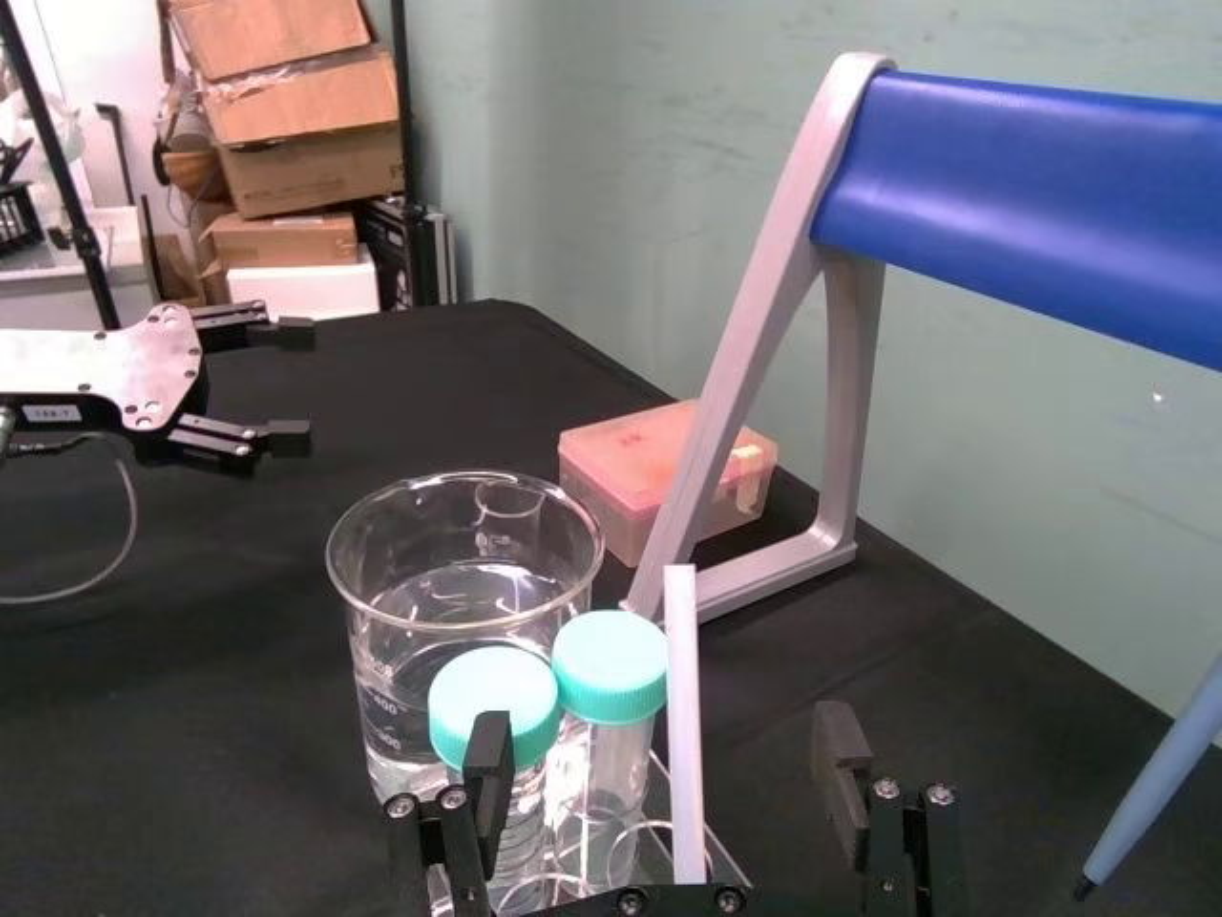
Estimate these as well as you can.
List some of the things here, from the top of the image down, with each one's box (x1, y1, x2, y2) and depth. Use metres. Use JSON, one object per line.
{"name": "cardboard box", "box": [202, 46, 397, 145], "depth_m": 1.628}
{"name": "cardboard box", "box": [221, 124, 403, 218], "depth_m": 1.689}
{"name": "cardboard box", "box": [206, 214, 357, 269], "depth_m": 1.657}
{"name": "white box", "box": [227, 245, 378, 321], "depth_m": 1.651}
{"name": "pink plastic box", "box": [559, 399, 777, 567], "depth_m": 0.438}
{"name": "glass beaker", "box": [327, 470, 603, 800], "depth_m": 0.306}
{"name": "white plastic stick", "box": [664, 564, 706, 885], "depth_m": 0.160}
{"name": "clear tube with teal cap", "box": [552, 611, 666, 890], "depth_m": 0.207}
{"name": "clear tube with teal cap", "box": [428, 646, 561, 917], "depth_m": 0.201}

